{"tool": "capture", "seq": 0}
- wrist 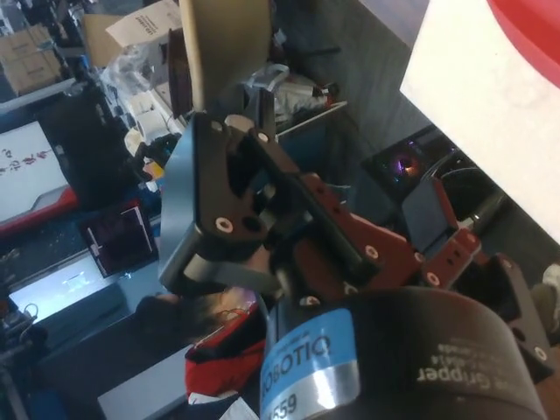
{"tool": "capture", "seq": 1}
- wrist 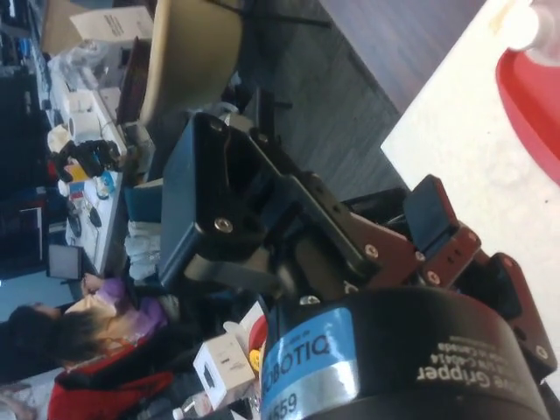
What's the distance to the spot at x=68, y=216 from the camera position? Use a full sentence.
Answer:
The camera depth at the spot at x=68, y=216 is 3.17 metres.
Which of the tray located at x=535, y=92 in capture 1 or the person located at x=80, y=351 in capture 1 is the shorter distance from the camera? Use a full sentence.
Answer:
Depth-wise, of the tray located at x=535, y=92 in capture 1 and the person located at x=80, y=351 in capture 1, the nearer is the tray.
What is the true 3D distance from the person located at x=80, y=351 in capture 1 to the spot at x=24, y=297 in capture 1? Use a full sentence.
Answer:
Taking depth into account, the person located at x=80, y=351 in capture 1 and the spot at x=24, y=297 in capture 1 are 3.63 metres apart.
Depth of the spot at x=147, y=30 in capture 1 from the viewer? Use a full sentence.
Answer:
Measured from the camera, the spot at x=147, y=30 in capture 1 is 1.91 metres away.
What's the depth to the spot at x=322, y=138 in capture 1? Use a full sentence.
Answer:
Measured from the camera, the spot at x=322, y=138 in capture 1 is 2.28 metres away.
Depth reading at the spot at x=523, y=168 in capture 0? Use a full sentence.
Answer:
The camera sees the spot at x=523, y=168 in capture 0 at a depth of 0.70 metres.
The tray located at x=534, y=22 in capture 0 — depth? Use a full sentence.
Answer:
The distance between the lens and the tray located at x=534, y=22 in capture 0 is 0.58 metres.
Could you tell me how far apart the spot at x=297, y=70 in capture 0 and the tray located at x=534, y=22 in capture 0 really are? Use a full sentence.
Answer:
The direct distance between the spot at x=297, y=70 in capture 0 and the tray located at x=534, y=22 in capture 0 works out to 2.23 metres.
